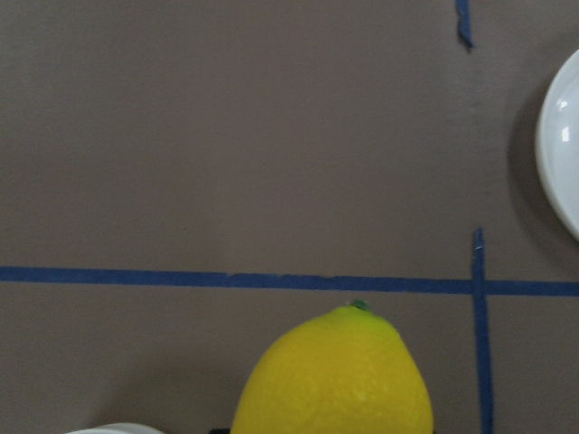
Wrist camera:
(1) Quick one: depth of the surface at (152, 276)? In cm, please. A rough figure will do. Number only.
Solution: 28
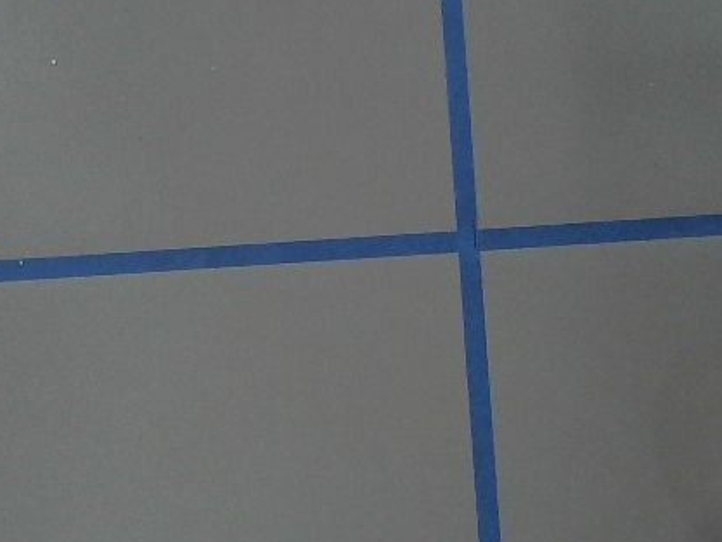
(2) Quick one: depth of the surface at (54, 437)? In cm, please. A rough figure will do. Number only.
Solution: 36
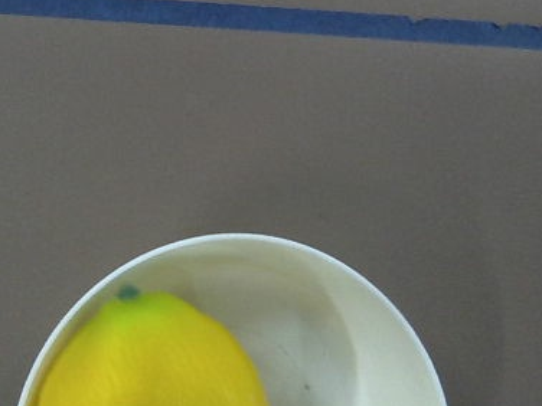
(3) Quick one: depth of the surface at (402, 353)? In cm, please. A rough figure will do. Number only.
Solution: 22
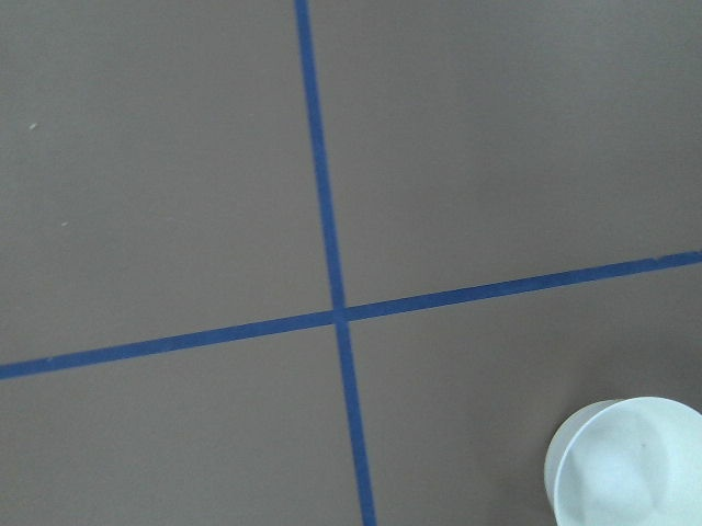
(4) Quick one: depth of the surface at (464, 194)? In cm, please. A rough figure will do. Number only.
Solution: 38
